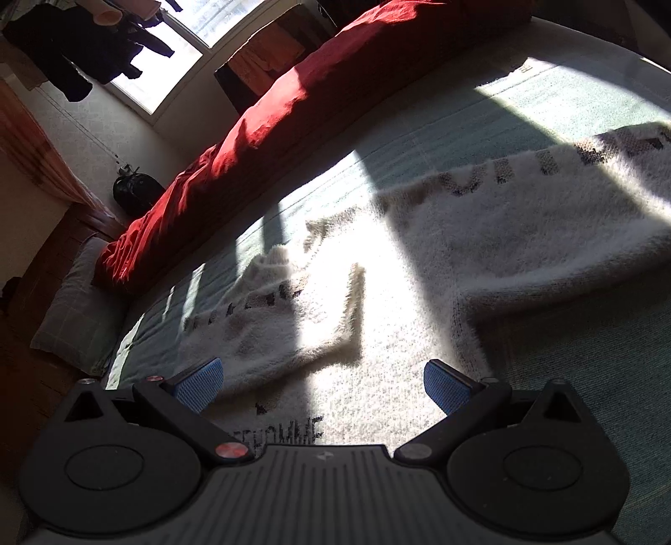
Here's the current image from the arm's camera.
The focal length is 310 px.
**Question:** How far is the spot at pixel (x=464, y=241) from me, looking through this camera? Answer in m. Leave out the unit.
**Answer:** 0.24

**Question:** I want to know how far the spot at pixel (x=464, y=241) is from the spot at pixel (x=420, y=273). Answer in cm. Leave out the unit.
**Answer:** 5

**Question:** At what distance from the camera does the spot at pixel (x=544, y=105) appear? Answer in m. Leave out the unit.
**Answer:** 0.27

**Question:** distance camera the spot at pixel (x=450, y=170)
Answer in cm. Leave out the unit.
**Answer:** 30

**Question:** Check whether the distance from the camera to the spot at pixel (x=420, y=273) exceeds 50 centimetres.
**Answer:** nope

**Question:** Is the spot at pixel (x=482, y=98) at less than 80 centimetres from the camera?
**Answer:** yep

